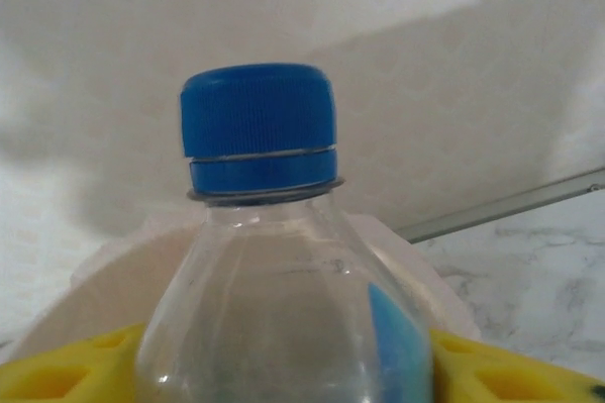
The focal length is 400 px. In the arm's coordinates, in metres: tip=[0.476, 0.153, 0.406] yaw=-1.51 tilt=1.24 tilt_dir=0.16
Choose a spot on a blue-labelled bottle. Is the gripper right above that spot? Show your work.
Blue-labelled bottle: pixel (283, 330)
Spot straight below the gripper: (284, 346)
Offset right in the image ~ 0.007 m
Offset up in the image ~ -0.009 m (measured parallel to the ground, though from here the point appears above the landing spot)
Image right, in the arm's axes = (cos(yaw), sin(yaw)) = (cos(-1.51), sin(-1.51)) = (0.061, -0.998)
Image up, in the arm's axes = (-sin(yaw), cos(yaw)) = (0.998, 0.061)
Move = offset right * image right + offset up * image up = 0.007 * (0.061, -0.998) + (-0.009) * (0.998, 0.061) = (-0.009, -0.008) m
New position = tip + move = (0.476, 0.153) + (-0.009, -0.008) = (0.467, 0.145) m
Length of the move = sqrt((-0.009)**2 + (-0.008)**2) = 0.012 m
Lined up (within 0.02 m)? 0.012 < 0.02, so yes
